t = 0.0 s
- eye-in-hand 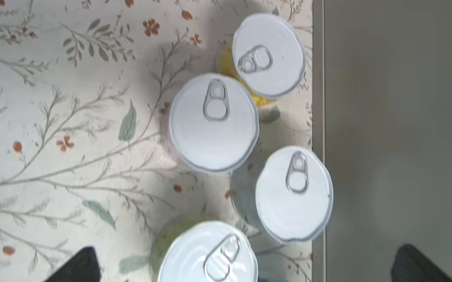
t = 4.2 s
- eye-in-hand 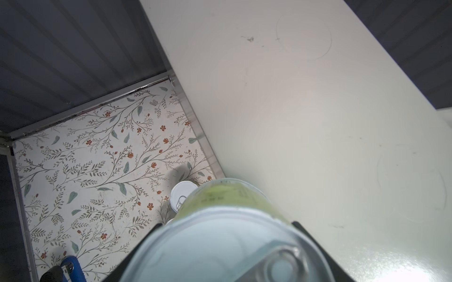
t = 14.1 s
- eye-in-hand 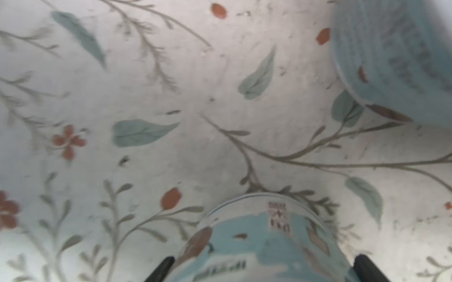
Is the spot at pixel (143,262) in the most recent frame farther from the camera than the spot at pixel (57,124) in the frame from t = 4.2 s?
No
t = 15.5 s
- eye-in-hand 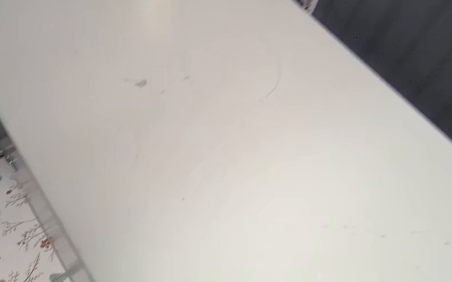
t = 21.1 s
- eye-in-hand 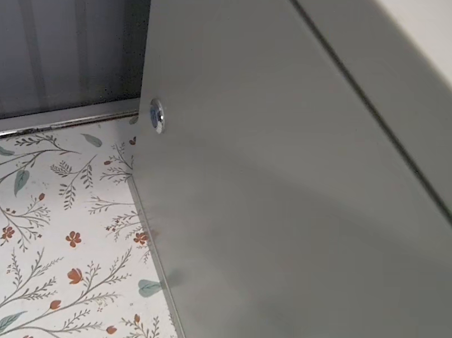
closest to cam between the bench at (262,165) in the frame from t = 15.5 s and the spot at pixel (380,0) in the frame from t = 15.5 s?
bench at (262,165) in the frame from t = 15.5 s
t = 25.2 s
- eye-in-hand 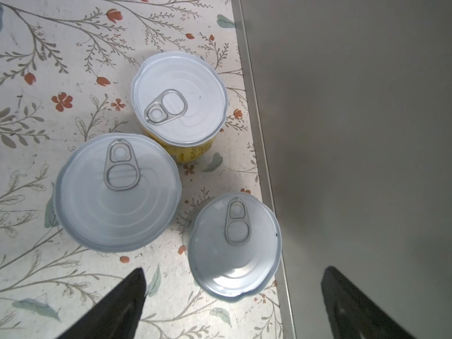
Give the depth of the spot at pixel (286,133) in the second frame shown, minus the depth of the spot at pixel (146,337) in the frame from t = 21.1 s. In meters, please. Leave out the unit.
-0.232
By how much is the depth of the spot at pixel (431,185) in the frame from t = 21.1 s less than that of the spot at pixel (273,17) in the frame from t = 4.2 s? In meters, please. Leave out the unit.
0.066
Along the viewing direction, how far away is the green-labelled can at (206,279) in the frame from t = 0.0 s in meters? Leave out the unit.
0.233
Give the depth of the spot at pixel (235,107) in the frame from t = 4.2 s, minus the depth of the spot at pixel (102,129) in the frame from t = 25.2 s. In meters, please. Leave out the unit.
-0.050
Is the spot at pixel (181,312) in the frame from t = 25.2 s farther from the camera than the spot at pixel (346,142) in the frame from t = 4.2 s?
Yes
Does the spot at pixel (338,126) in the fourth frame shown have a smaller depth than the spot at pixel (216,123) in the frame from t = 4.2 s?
No
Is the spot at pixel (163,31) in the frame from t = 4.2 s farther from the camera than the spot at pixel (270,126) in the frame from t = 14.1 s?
Yes
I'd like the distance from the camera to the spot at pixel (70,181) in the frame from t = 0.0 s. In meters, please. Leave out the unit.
0.266
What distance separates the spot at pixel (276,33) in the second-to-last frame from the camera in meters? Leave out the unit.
0.145
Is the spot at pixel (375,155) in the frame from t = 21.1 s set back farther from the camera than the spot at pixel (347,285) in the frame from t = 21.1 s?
No
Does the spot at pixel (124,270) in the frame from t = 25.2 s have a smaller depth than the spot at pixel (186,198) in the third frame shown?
No
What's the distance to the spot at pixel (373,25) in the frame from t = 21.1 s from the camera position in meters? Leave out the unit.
0.108
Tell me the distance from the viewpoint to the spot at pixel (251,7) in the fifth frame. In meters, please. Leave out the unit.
0.155
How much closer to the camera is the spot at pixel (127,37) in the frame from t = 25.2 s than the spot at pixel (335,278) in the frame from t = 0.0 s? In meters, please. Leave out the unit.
0.091
